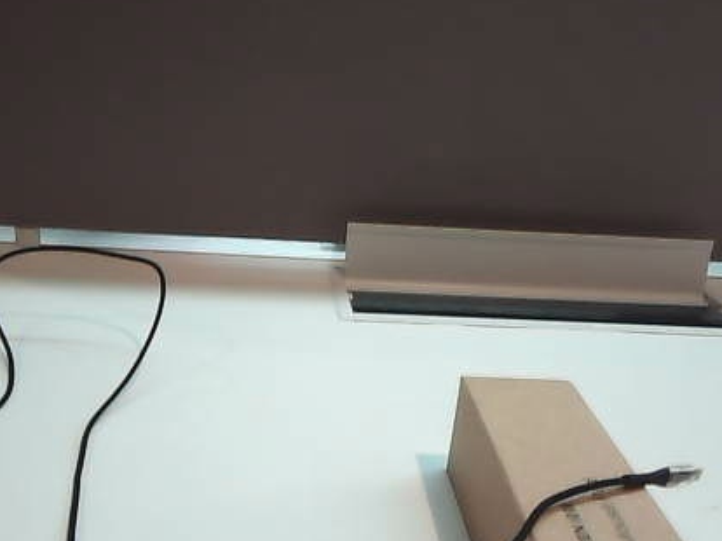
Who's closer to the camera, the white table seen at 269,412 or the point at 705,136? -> The white table seen at 269,412.
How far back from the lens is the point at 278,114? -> 748 mm.
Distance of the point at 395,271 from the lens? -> 783 mm.
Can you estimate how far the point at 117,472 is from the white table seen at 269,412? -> 114 mm.
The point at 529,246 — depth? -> 791 mm.
